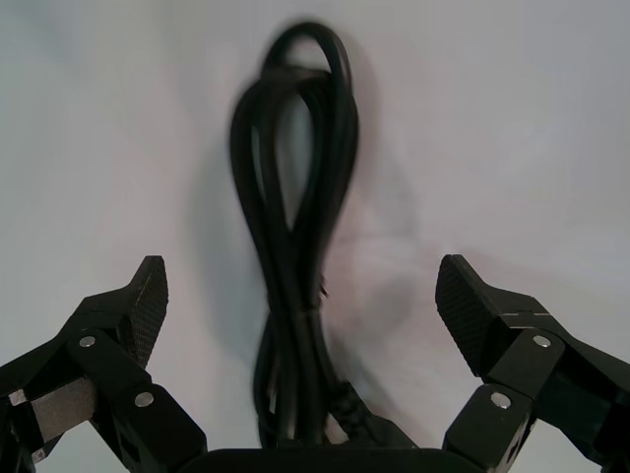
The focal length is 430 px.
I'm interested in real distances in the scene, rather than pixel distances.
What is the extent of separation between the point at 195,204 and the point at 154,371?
108 millimetres

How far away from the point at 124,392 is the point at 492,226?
0.13m

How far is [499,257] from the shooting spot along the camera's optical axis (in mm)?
160

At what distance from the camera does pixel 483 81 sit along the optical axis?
0.14 m

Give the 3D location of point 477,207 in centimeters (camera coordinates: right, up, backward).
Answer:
(5.7, 1.0, -15.6)

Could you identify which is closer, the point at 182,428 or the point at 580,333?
the point at 182,428

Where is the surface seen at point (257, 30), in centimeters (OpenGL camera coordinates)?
(-2.1, 7.5, -15.6)

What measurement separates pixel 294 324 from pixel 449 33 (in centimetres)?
11.3

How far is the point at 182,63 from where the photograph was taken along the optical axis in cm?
16.8

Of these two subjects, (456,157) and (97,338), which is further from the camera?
(456,157)

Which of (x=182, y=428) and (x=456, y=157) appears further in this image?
(x=456, y=157)

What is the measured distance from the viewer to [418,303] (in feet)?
0.57

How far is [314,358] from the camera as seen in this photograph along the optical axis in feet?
0.56

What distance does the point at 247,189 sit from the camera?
5.90 inches

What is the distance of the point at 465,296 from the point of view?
137mm

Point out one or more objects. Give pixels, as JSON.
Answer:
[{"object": "cable", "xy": [291, 196]}]

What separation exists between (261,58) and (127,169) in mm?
83

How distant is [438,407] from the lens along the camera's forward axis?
189 millimetres
